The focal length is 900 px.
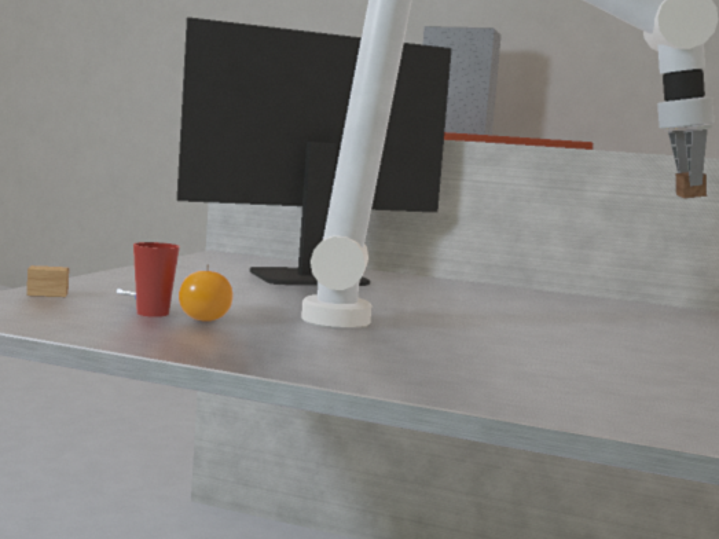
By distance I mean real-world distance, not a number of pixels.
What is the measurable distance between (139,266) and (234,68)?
545mm

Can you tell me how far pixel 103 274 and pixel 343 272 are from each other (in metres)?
0.569

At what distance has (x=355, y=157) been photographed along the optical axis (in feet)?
4.449

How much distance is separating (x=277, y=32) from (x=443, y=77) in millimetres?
376

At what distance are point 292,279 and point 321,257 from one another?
38.9 cm

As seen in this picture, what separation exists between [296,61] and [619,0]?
0.680 metres

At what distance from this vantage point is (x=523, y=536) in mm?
2008

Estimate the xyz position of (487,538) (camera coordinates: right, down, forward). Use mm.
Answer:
(283, 597, 2034)

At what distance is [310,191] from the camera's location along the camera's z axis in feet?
5.860

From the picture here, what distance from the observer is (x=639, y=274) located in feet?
6.139

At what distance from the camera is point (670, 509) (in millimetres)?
1907

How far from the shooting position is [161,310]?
1355mm

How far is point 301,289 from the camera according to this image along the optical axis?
170.5 centimetres

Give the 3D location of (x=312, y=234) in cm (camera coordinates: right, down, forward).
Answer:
(-9.5, -7.1, 180.3)

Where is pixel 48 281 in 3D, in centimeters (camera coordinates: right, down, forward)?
(-50.4, 1.9, 143.6)

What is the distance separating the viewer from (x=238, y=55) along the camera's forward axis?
1713mm

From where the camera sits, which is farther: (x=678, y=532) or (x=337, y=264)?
(x=678, y=532)

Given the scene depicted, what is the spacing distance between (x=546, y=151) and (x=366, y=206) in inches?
26.17

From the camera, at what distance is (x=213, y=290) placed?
1.318 meters
